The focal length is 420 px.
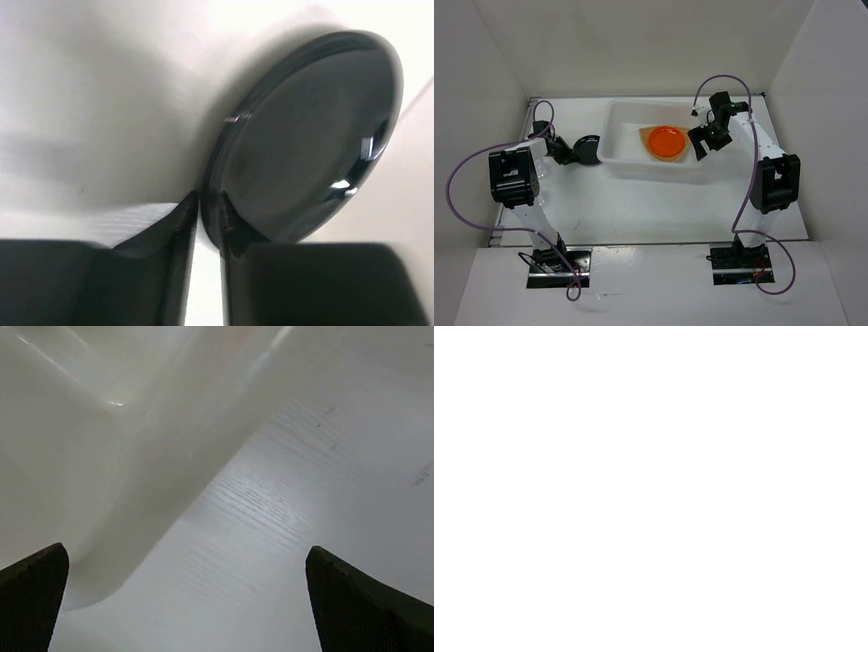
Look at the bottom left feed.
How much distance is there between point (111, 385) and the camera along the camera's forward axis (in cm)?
24.1

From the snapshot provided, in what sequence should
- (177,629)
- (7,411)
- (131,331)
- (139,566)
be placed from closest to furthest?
(131,331) < (7,411) < (139,566) < (177,629)

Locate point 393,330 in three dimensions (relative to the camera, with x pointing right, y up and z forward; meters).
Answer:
(0.091, 0.081, 0.218)

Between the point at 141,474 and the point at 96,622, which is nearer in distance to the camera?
the point at 141,474

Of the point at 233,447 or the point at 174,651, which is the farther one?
the point at 174,651

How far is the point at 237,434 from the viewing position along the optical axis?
0.828 ft

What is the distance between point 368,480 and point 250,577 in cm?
10.9

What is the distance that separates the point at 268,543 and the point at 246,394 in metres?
0.106

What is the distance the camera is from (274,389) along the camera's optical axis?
0.237 metres

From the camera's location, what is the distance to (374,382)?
232 millimetres

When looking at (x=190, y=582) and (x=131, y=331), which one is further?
(x=190, y=582)

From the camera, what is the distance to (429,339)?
21.9 centimetres

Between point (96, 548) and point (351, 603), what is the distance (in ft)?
0.772

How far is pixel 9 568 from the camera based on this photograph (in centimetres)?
11.1

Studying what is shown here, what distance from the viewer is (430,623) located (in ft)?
0.264

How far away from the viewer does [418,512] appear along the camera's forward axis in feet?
0.884

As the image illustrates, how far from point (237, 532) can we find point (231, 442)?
0.220ft

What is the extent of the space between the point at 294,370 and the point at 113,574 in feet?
0.645

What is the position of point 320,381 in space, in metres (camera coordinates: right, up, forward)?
(0.057, 0.059, 0.233)

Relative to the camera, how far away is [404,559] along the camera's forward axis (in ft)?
0.945

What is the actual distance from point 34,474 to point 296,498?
0.175 m

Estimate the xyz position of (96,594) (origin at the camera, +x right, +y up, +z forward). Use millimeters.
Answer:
(-97, -84, 327)

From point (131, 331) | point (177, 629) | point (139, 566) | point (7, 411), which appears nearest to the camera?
point (131, 331)
